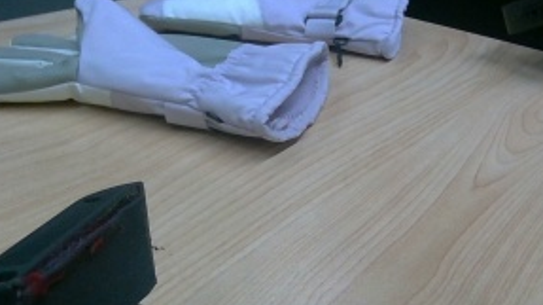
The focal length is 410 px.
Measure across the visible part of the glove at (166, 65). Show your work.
Actual size ~ 23.3 cm
Opposite edges: (12, 45), (326, 86)
Size in the image = sqrt((326 - 12)**2 + (86 - 45)**2) = 317 px
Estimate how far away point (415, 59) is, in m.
0.355
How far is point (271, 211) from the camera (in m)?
0.195
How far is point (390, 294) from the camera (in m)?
0.158
